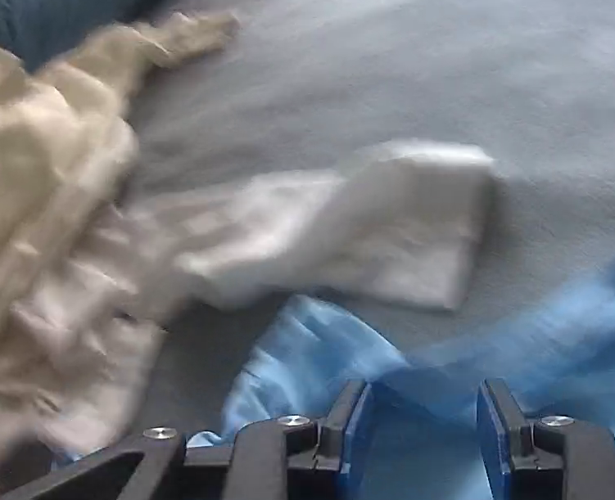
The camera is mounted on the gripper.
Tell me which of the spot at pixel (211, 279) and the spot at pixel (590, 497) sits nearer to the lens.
The spot at pixel (590, 497)
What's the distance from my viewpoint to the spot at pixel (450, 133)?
410 millimeters
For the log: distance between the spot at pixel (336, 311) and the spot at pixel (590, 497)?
255 millimeters
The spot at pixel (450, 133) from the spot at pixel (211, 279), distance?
187 millimeters
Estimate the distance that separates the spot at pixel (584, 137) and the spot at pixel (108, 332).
350 millimeters
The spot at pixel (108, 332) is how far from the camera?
428 millimeters
